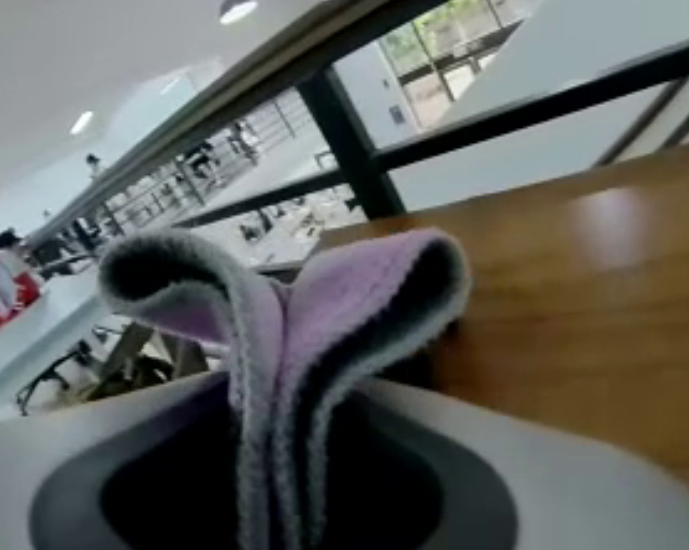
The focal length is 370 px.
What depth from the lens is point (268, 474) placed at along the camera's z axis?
89 mm

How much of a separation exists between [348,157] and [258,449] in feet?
1.761

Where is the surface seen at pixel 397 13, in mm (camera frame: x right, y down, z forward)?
(79, -330, 412)

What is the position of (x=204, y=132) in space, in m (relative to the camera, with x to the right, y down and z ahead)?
(-0.278, -0.280, 0.677)

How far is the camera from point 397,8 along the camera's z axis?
1.329ft

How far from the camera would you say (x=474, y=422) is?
0.292ft

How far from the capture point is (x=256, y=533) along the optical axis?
3.41 inches

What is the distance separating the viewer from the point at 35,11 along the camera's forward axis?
2.871 metres

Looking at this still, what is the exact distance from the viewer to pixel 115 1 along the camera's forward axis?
3.531m

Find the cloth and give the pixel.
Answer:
(296, 308)

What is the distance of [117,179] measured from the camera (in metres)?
0.908

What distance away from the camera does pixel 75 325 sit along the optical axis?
0.855 meters
